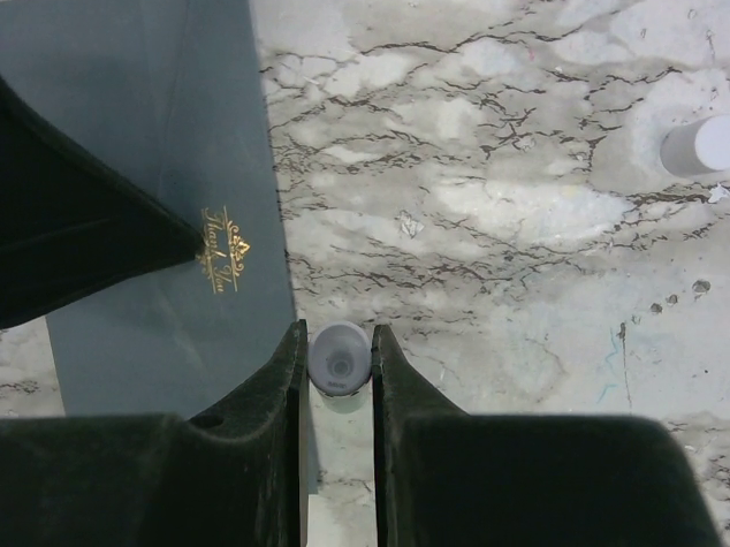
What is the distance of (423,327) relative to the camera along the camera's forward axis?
0.191 meters

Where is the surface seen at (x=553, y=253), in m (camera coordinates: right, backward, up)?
(0.077, -0.184, 0.008)

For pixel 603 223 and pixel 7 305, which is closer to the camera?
pixel 7 305

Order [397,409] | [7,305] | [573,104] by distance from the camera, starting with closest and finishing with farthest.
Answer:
[397,409] < [7,305] < [573,104]

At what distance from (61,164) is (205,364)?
0.099 m

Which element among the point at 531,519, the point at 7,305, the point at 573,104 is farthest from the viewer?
the point at 573,104

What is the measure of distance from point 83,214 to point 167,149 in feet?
0.183

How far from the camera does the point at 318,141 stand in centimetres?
18.4

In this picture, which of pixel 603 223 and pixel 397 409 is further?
pixel 603 223

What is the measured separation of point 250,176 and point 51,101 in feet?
0.293

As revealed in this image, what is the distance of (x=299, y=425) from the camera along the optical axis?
3.22 inches

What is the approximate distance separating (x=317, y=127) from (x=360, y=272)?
0.203 feet

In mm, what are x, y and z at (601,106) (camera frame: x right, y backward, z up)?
(94, -177, 66)

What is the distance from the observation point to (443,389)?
0.633ft

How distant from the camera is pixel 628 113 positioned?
177 mm

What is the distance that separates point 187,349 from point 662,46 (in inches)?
9.01

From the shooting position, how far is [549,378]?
0.190 meters

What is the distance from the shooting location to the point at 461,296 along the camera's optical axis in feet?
0.618

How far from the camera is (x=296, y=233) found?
189mm

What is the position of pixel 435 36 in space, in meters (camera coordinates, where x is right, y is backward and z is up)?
(0.028, -0.177, 0.094)

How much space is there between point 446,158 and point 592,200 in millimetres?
62

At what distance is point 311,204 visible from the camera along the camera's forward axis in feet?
0.615

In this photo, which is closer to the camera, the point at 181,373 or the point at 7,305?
the point at 7,305
